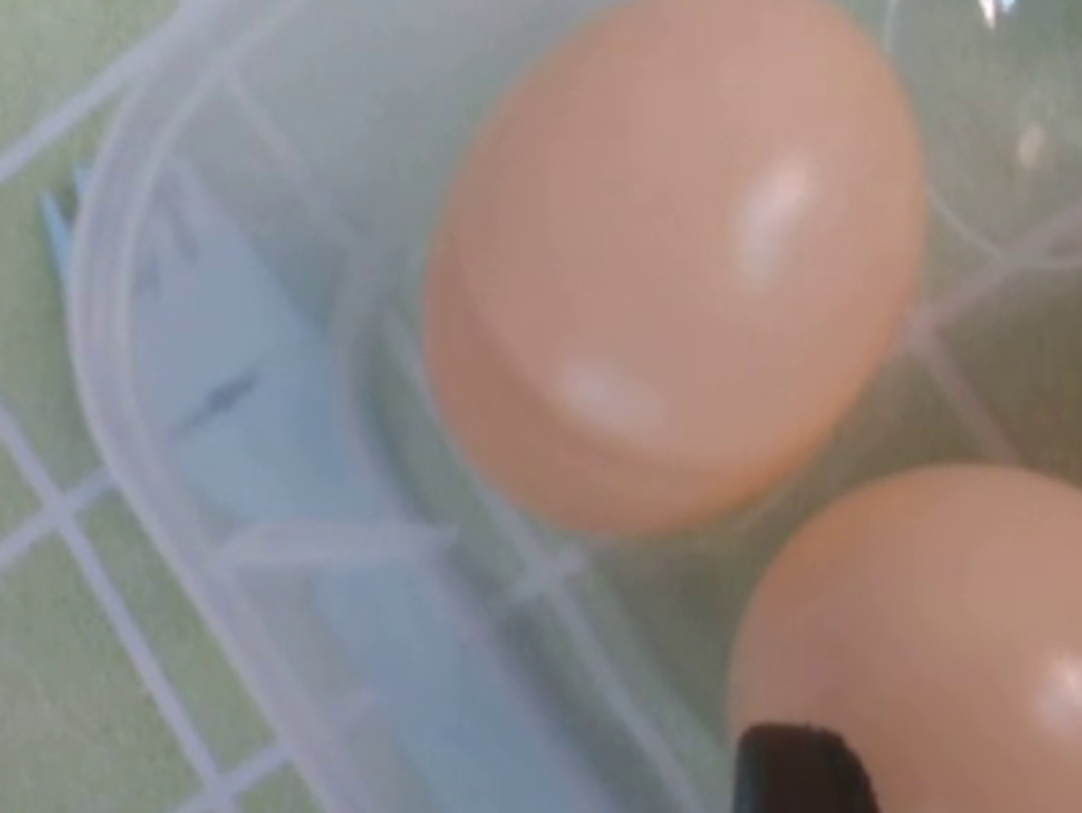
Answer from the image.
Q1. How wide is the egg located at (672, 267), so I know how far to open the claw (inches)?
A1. 1.7 inches

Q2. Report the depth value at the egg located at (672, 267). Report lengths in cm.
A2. 14.5 centimetres

